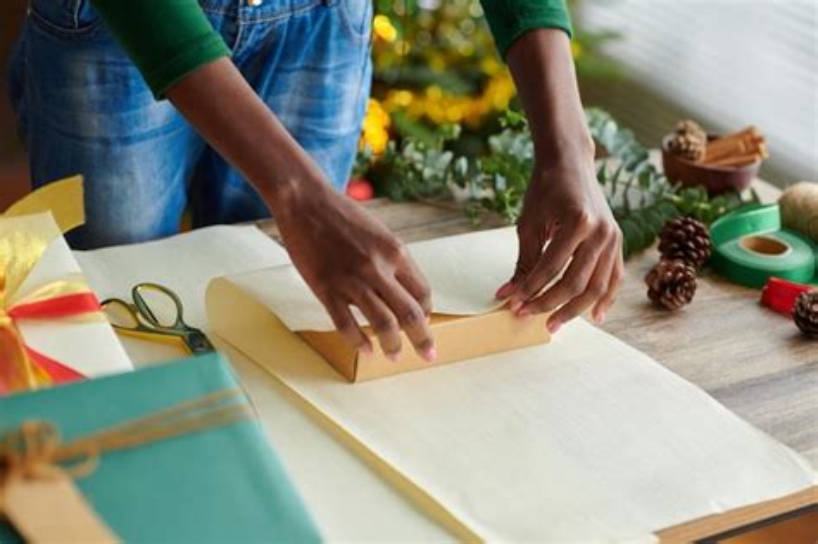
- Would the pine cone at (685, 242) go between two walls 2.8 cm apart?
- nope
